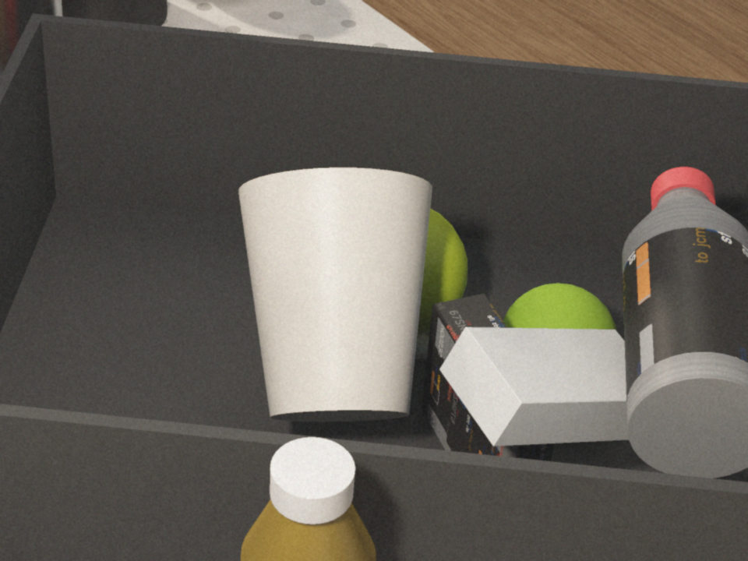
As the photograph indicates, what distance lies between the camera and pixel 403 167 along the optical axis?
89.4 cm

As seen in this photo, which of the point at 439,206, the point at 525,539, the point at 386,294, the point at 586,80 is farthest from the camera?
the point at 439,206

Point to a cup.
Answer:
(336, 289)

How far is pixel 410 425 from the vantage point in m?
0.801

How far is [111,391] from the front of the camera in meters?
0.807

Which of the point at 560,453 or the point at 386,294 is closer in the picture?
the point at 386,294

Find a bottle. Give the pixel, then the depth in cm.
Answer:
[687,331], 66.0 cm

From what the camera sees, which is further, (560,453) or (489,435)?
(560,453)

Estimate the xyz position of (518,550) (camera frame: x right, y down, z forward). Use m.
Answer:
(0.058, 0.109, 0.649)

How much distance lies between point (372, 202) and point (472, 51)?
2.190 metres

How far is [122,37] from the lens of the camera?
2.810 feet

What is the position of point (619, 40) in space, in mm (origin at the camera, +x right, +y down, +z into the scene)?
(446, -438, 2920)

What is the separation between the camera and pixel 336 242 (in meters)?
0.707

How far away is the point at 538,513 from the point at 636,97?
0.978ft

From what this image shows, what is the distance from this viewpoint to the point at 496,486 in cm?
62.7

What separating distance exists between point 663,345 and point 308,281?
15.8 cm

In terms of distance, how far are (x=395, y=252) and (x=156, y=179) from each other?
24.3 cm

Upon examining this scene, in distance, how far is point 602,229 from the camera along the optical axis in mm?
909

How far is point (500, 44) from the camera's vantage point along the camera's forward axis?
9.468ft
